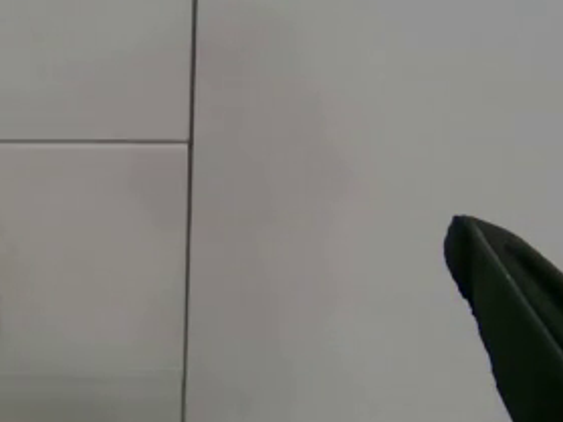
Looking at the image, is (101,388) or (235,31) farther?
(101,388)

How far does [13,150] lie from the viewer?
0.35m

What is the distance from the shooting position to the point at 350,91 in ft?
1.18

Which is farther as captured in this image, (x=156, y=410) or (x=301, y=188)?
(x=156, y=410)

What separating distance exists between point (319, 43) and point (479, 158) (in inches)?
4.89

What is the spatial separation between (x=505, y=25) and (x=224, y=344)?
0.29 metres

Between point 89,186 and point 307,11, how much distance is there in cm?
15.8

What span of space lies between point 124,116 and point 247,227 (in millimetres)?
113

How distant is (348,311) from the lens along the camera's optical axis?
1.615 ft

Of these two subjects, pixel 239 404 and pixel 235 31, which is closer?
pixel 235 31

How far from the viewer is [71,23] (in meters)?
0.31

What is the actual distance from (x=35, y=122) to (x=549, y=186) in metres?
0.30

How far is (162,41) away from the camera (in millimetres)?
322

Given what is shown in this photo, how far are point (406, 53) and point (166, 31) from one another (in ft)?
0.39

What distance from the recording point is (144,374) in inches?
20.44

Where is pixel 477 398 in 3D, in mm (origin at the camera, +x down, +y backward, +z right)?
(164, -599, 165)

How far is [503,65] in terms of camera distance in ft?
1.17

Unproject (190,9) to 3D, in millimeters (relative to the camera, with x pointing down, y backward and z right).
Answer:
(-96, -313, -44)

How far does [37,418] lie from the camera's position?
55.0cm

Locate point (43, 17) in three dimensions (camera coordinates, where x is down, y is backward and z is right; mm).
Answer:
(-94, -304, -114)

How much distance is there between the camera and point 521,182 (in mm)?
419
